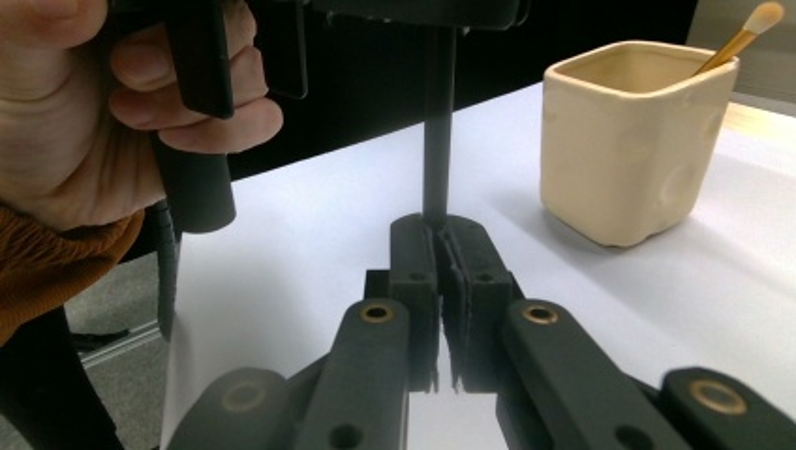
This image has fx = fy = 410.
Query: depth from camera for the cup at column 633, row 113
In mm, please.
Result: 213 mm
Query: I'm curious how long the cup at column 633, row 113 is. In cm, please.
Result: 13.7 cm
